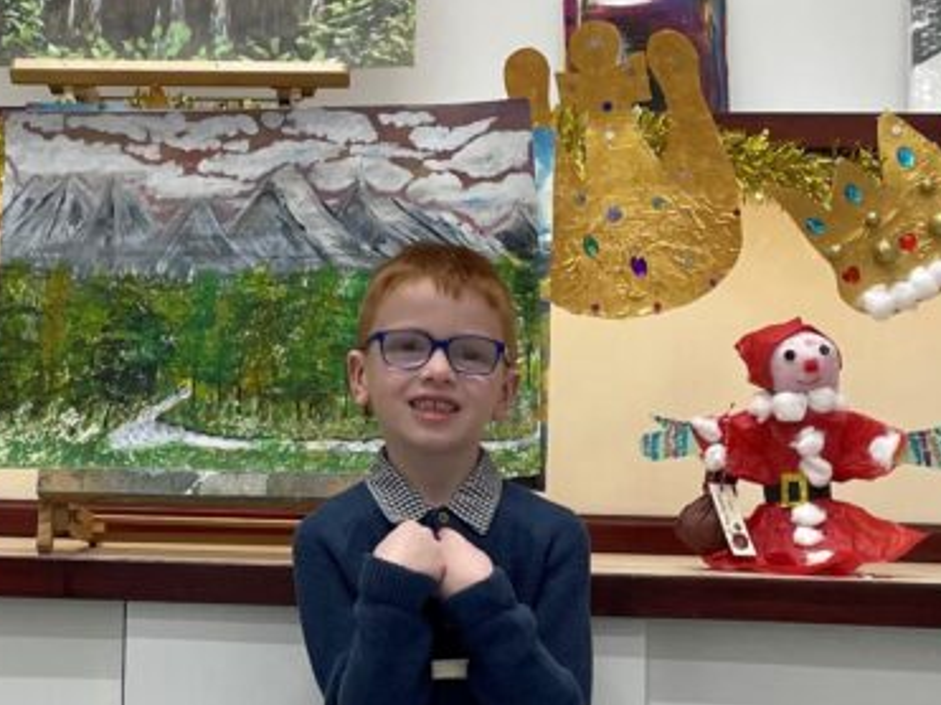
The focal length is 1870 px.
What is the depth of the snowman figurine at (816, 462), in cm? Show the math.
Opposite edges: (800, 320), (800, 574)
Real size ≈ 28.3 cm
Size in the image = 574 − 320 = 254 px
Distance = focal length × real size ÷ size in the image = 1870 × 28.3 ÷ 254 = 208.4 cm
